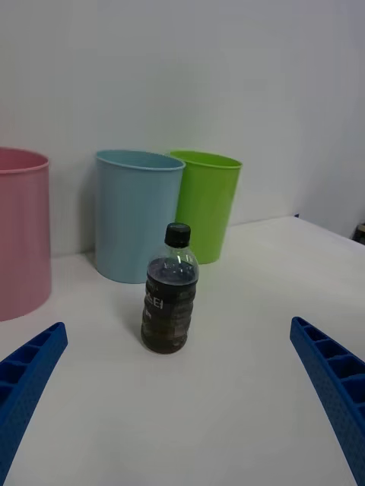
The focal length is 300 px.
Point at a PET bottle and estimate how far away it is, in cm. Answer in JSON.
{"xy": [169, 292], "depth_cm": 37.3}
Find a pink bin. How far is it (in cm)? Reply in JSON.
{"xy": [19, 228], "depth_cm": 39.4}
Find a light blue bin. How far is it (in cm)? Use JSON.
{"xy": [138, 214], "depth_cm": 50.3}
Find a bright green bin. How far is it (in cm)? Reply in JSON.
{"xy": [205, 202], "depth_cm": 60.0}
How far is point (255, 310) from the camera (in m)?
0.54
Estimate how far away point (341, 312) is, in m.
0.56
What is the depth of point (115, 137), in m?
0.58
